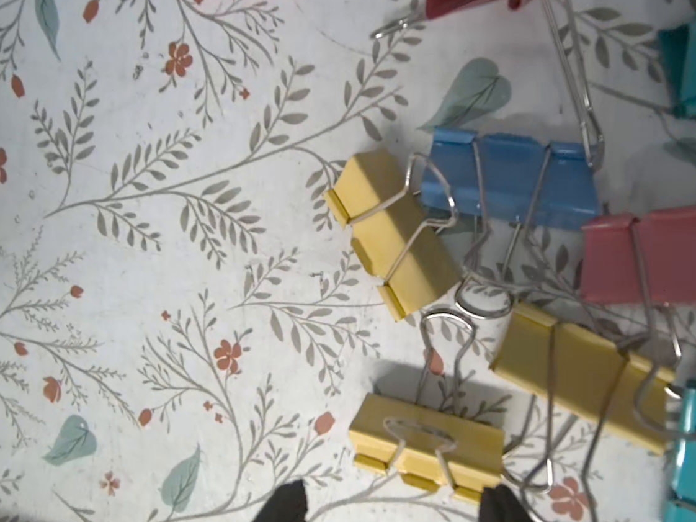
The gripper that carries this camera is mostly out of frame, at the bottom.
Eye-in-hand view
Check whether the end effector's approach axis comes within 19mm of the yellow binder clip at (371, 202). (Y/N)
N

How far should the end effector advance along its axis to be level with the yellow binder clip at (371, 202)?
Roughly 70mm

